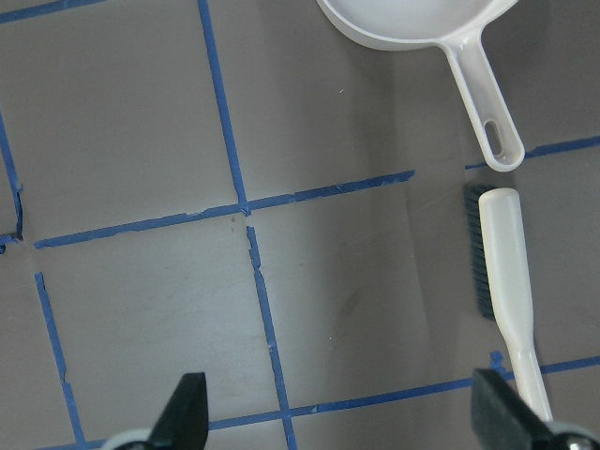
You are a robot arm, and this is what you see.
How far are you from the brush at (x=501, y=263)? Measure from the fingertips. Use cm. Number only.
30.6

